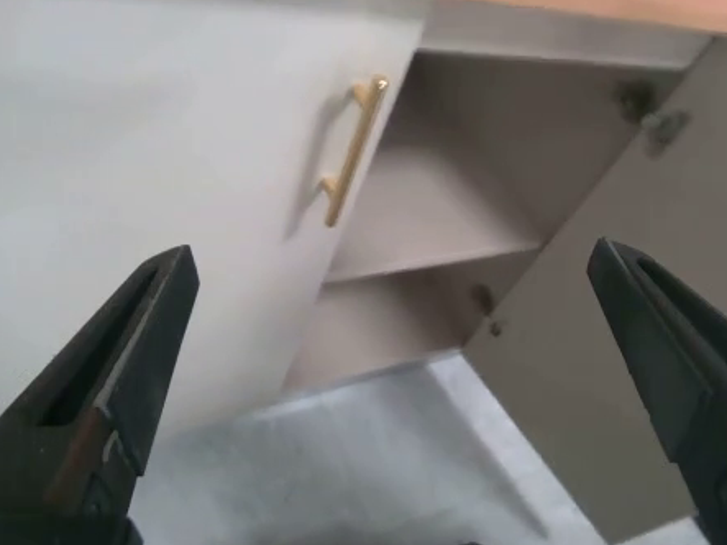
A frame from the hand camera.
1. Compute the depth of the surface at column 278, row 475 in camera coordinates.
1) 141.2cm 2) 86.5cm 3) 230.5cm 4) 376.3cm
2
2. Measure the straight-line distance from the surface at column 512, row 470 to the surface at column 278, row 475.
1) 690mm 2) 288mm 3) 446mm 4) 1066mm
3
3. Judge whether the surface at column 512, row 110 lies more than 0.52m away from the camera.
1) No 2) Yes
2
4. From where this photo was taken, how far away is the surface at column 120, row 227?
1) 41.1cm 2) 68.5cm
1
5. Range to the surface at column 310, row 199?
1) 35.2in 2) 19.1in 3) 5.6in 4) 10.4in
2
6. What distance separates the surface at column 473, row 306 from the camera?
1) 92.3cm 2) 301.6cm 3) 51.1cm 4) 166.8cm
1
